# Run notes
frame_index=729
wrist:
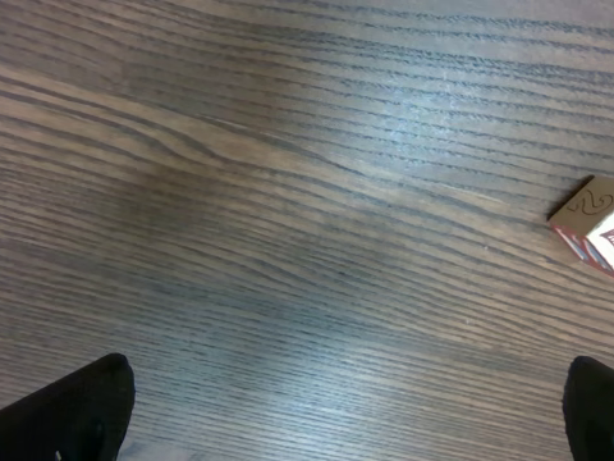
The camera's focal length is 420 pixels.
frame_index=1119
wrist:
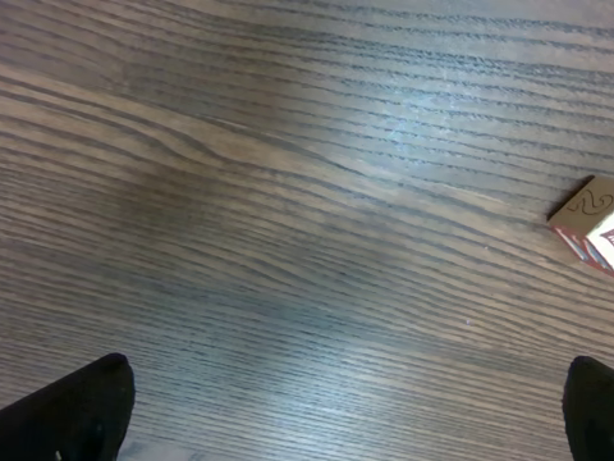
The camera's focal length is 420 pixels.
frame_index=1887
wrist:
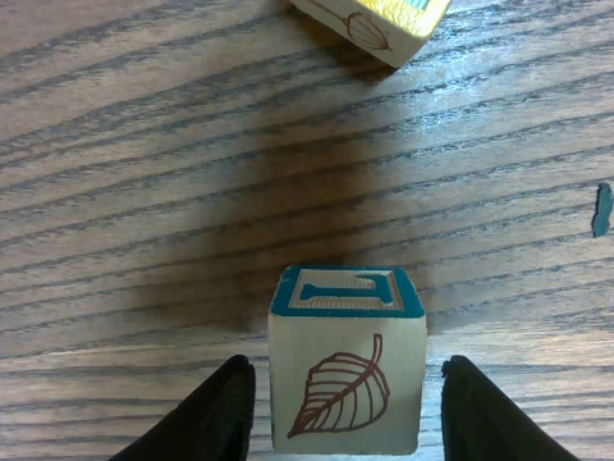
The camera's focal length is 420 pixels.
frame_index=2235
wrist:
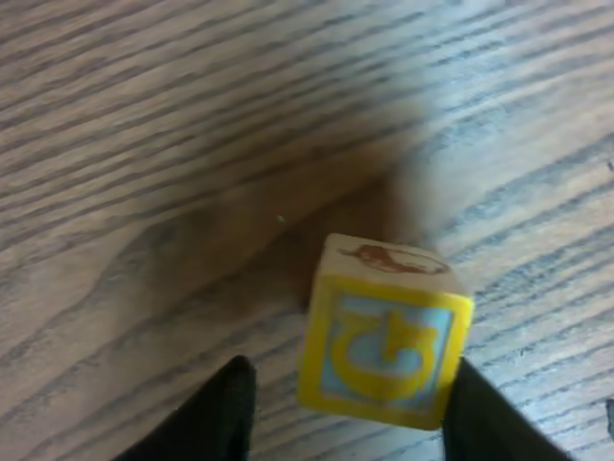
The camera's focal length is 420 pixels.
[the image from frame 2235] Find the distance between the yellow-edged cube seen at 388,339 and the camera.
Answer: 7.7 cm
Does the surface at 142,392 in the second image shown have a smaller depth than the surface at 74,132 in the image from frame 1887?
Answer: no
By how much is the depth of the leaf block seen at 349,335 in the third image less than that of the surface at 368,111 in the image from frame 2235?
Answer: 2.3 cm
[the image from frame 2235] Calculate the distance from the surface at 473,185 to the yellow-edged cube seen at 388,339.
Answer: 4.6 cm
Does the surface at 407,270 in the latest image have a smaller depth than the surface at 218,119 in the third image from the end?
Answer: yes
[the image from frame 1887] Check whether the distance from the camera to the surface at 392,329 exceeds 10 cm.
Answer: no
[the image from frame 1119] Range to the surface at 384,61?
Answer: 17.1 cm
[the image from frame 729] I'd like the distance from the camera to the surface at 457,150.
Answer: 17.9 cm
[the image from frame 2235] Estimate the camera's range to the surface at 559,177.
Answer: 9.5 cm
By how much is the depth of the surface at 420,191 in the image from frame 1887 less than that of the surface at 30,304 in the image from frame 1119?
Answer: 10.0 cm
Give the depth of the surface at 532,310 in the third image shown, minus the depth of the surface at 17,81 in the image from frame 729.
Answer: -7.5 cm
